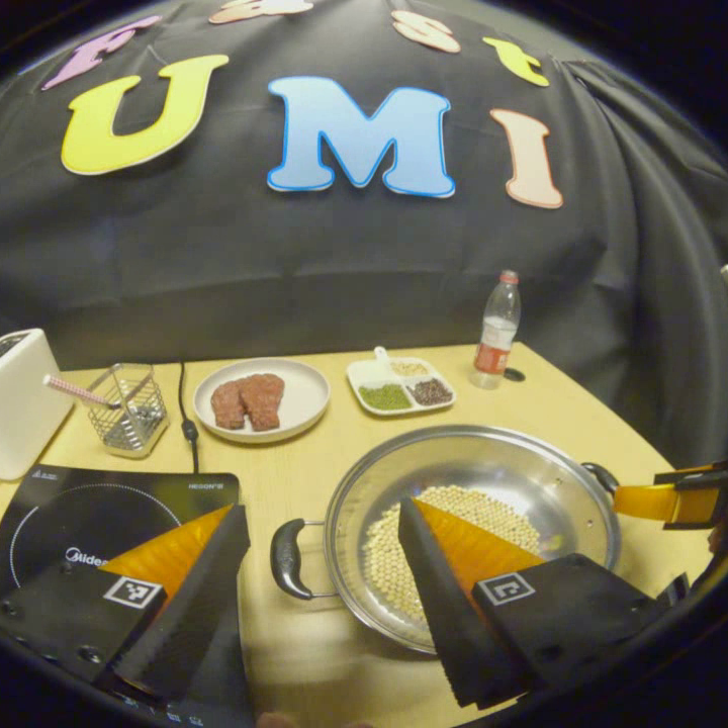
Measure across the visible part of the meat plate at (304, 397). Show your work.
True size ≈ 22.2 cm
Opposite edges: (193, 400), (328, 400)
Size in pixels = 328 - 193 = 135 px
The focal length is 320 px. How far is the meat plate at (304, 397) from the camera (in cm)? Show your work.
Distance = focal length * true size / size in pixels = 320 * 22.2 / 135 = 52.6 cm
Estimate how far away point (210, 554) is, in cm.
9.9
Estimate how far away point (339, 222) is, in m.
0.54
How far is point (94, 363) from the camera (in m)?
0.61
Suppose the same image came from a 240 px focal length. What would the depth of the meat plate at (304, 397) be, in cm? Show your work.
Distance = focal length * true size / size in pixels = 240 * 22.2 / 135 = 39.5 cm
